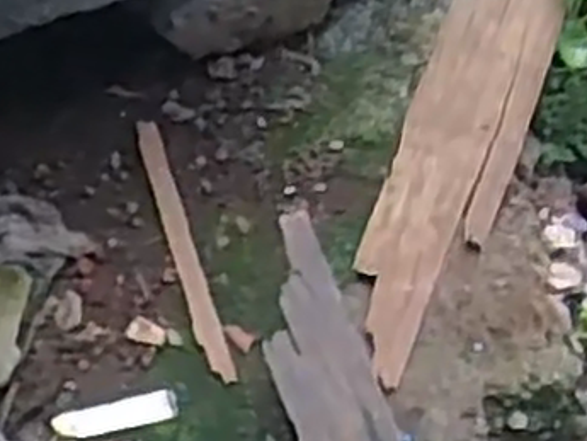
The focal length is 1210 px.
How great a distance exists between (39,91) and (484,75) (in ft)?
0.807

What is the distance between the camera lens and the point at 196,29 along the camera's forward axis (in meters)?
0.642

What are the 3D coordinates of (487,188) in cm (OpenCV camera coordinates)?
(10.1, -1.7, 62.4)

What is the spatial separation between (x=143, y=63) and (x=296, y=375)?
0.698 ft

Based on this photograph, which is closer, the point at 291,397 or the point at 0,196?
the point at 291,397

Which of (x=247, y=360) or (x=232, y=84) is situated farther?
(x=232, y=84)

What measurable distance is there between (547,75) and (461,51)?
0.167 feet

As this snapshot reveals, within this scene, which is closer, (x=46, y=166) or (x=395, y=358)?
(x=395, y=358)

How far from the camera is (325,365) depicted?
0.569m

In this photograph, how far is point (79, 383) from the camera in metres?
0.605

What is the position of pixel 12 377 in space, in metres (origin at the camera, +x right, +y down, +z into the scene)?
(-0.136, 0.076, 0.591)

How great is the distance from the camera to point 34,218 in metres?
0.636

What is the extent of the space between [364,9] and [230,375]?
22.3cm

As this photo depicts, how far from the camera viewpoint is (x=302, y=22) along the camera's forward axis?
66.0 cm

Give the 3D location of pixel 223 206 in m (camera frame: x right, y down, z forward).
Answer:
(-0.037, -0.007, 0.641)

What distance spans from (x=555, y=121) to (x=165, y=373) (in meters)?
0.266

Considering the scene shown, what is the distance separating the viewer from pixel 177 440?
23.16 inches

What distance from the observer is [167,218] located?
640 millimetres

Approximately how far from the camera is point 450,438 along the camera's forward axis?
57.1 cm

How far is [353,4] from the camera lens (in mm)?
680

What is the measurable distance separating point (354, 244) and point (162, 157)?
11.7 centimetres
